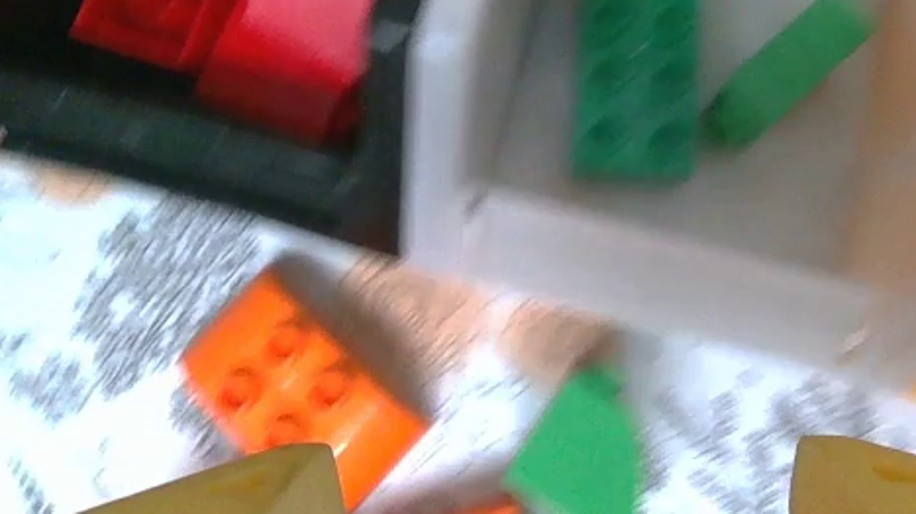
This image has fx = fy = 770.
Suppose you drive the end effector forward by 13 cm. Would you still come up short of the green brick? no
For the next grasp on the white bin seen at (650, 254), shift left or shift right? right
How far should you strafe to line up with the green brick? (in cm) Leave out the unit. Positive means left. -0.5
After a 4 cm push forward along its pointing axis, is the end effector still shy of the white bin? yes
